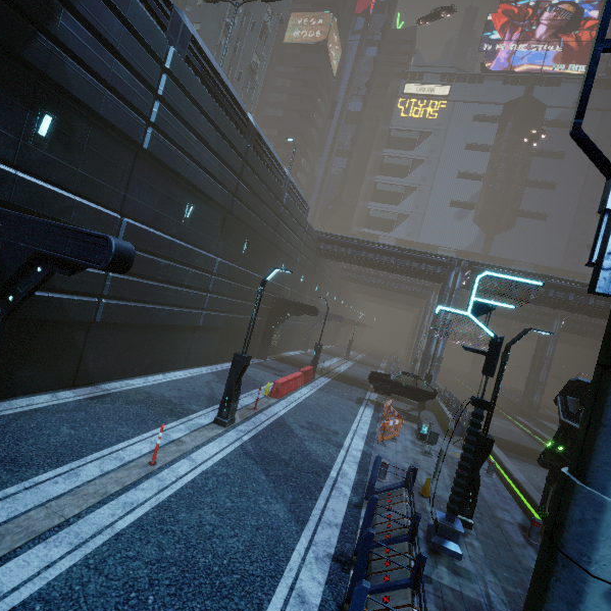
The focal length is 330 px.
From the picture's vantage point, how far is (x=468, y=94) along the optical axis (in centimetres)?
6791

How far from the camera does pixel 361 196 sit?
246ft

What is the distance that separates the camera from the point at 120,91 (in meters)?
9.56

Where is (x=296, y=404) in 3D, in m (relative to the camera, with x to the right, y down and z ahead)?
(-0.46, 4.79, 15.76)

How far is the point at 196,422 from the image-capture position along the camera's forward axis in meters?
10.7

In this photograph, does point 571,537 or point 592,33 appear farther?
point 592,33

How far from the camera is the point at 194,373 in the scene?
1616cm

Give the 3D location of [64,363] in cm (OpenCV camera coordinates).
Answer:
(-767, 185, 1023)

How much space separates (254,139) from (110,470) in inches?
654

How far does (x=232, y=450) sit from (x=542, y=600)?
7.90 m

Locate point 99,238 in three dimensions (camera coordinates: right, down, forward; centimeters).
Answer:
(-425, -138, 664)

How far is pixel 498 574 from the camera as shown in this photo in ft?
23.8

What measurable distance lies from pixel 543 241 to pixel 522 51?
1515 inches

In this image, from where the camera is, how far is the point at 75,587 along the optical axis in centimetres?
444

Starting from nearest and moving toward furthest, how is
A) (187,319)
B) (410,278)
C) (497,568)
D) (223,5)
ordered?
1. (497,568)
2. (187,319)
3. (223,5)
4. (410,278)

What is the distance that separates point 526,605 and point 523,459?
22.6 m

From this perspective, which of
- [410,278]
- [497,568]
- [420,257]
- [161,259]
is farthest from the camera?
[410,278]

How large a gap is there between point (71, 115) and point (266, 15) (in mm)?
41085

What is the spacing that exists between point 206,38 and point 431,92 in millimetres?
55443

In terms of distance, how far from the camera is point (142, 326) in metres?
13.0

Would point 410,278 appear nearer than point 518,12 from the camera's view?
Yes

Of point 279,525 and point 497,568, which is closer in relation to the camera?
point 279,525

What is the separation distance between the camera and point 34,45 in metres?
7.37
